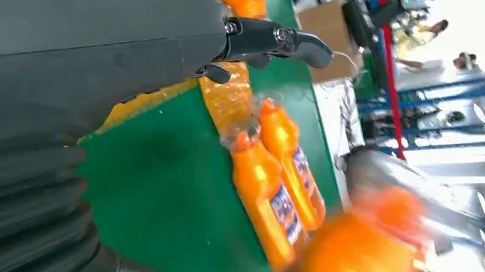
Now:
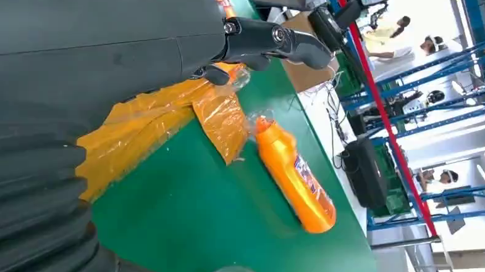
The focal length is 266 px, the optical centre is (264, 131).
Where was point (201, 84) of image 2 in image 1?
hidden
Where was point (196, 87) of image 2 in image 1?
hidden
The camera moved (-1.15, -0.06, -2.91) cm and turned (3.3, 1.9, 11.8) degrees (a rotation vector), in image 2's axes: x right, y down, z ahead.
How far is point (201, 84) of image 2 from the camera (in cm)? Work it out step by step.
Same point in image 1: hidden, so can't triangulate
Depth by eye ≈ 45.6 cm
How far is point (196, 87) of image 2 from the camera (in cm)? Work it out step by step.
Same point in image 1: hidden, so can't triangulate
Depth by eye ≈ 44.1 cm
